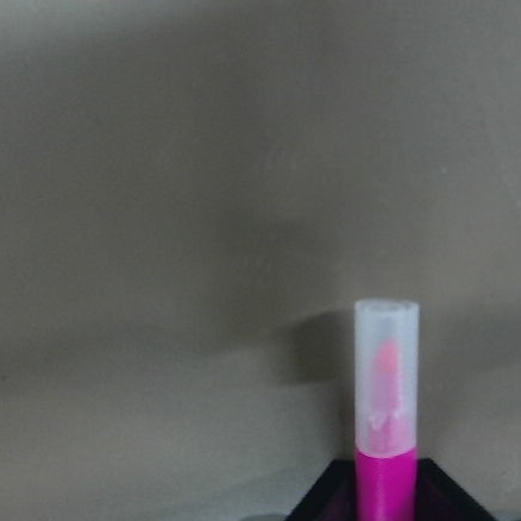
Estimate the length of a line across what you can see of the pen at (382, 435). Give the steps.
Physical size: about 1.5 cm
Edges: (355, 435), (415, 435)
Apparent size = 415 - 355 = 60 px
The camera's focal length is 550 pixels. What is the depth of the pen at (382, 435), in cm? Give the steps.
Distance = focal length * physical size / apparent size = 550 * 1.5 / 60 = 13.8 cm
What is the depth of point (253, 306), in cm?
14.8
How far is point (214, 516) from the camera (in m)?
0.161
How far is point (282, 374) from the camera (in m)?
0.153
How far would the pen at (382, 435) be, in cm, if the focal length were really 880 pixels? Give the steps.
Distance = focal length * physical size / apparent size = 880 * 1.5 / 60 = 22.0 cm
